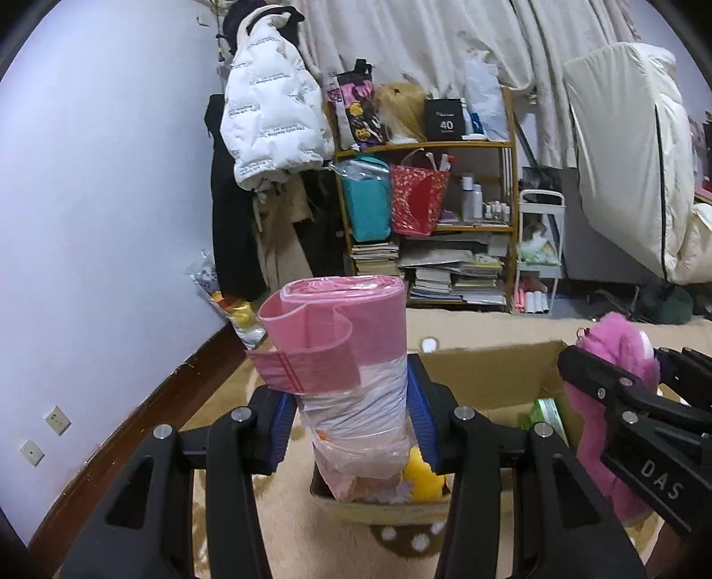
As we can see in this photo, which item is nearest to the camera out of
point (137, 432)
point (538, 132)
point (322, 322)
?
point (322, 322)

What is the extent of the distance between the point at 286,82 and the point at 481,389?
928mm

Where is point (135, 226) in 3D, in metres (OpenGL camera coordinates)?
(-0.805, 0.238, -0.764)

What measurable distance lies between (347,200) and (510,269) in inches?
27.62

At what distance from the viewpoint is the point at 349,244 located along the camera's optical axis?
1096mm

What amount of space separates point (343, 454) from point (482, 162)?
1.239 metres

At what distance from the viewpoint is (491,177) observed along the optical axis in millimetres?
1022

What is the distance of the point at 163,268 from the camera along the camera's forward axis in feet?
2.942

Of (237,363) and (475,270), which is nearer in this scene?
(475,270)

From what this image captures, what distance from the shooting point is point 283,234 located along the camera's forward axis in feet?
3.408

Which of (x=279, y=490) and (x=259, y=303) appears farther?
(x=259, y=303)

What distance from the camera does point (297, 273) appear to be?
3.636 ft

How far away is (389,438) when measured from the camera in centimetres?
10.0

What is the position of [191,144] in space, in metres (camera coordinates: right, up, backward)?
(-0.699, 0.635, -0.920)

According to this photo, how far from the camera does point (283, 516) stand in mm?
208

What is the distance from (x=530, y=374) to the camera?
0.250 meters

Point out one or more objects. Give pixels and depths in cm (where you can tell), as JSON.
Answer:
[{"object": "green pack", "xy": [548, 414], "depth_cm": 20.4}, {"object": "wooden shelf", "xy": [475, 229], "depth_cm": 94.5}, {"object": "yellow soft toy", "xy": [425, 481]}, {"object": "white wall", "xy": [89, 201]}, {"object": "open cardboard box", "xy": [490, 379], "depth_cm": 25.8}, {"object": "white puffer jacket", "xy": [272, 116], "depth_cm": 66.9}]

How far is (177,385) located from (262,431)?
3.917 ft
